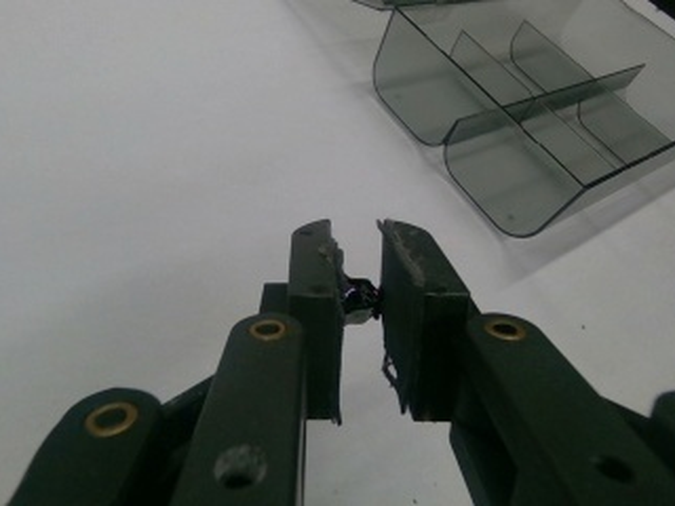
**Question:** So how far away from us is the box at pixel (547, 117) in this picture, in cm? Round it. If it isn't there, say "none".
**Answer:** 26

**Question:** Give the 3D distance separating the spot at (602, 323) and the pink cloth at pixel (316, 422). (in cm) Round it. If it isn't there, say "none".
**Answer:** none

